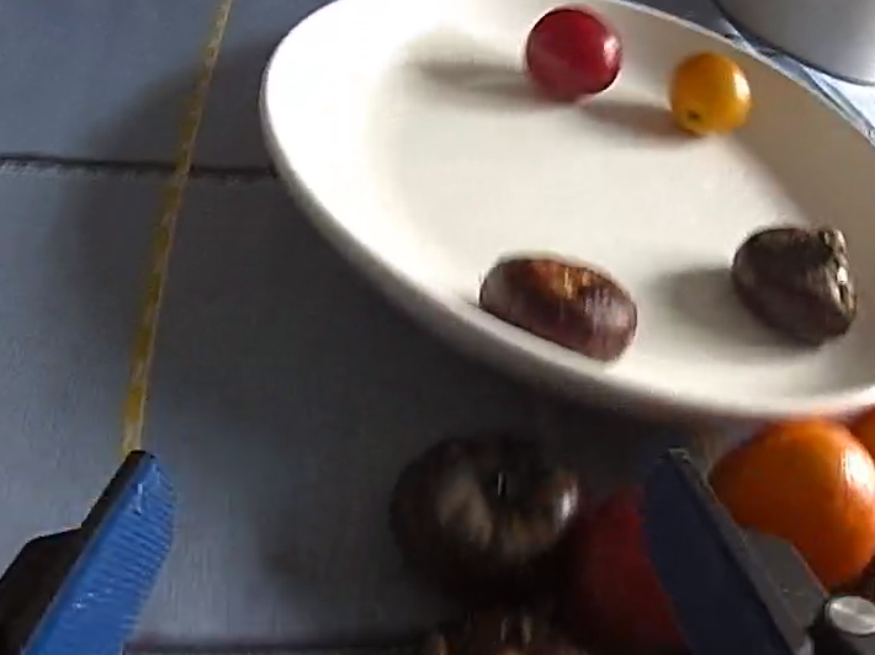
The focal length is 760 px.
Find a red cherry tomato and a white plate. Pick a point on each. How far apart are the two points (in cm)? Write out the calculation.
Red cherry tomato: pixel (571, 46), depth ≈ 29.9 cm
White plate: pixel (413, 139), depth ≈ 27.7 cm
Difference across the image ≈ 7.9 cm
Depth difference = 29.9 - 27.7 = 2.2 cm
Distance = sqrt(difference across the image^2 + depth difference^2) = sqrt(7.9^2 + 2.2^2) = 8.2 cm
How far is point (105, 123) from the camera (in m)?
0.270
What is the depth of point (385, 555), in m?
0.166
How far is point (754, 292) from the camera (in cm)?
22.3
